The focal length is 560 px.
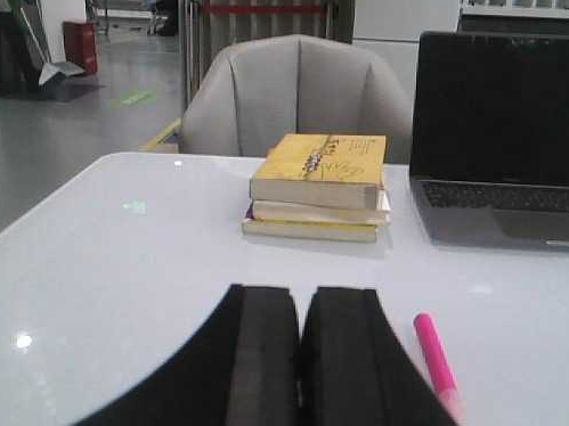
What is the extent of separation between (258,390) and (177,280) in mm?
466

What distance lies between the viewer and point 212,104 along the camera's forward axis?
109.9 centimetres

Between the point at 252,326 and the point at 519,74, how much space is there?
30.75 inches

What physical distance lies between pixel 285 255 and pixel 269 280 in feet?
0.177

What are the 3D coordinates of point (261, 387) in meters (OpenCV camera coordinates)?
(-0.003, 0.026, 0.083)

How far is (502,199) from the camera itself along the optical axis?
73.6cm

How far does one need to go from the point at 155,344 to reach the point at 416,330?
8.15 inches

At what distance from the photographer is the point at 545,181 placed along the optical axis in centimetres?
79.9

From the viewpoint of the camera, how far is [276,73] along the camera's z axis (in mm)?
1158

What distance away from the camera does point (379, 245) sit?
2.026 feet

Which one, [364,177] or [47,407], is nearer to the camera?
[47,407]

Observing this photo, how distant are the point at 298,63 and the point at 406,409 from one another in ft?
3.758

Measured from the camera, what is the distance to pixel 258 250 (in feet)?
1.975

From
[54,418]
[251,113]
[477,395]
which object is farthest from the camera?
[251,113]

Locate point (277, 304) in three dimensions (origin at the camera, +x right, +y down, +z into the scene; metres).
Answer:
(-0.001, 0.018, 0.108)

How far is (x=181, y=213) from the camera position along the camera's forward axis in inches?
27.23

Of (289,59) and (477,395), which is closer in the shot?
(477,395)

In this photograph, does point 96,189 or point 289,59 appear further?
point 289,59

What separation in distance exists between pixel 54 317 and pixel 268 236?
24.0 cm

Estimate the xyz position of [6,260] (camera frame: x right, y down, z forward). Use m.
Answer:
(-0.275, 0.047, 0.569)

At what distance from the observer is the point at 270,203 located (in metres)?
0.629

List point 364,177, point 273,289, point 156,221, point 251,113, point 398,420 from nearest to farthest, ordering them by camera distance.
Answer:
point 398,420, point 273,289, point 364,177, point 156,221, point 251,113

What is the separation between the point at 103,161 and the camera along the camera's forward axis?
0.887 meters
